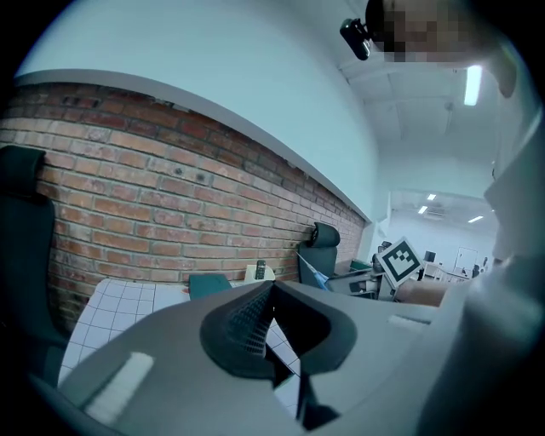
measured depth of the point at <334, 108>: 29.0 in
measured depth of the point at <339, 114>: 31.1 in
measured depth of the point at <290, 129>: 20.1 in
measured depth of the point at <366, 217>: 64.7 in
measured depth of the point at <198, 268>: 19.0 in
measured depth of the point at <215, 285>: 16.6 in
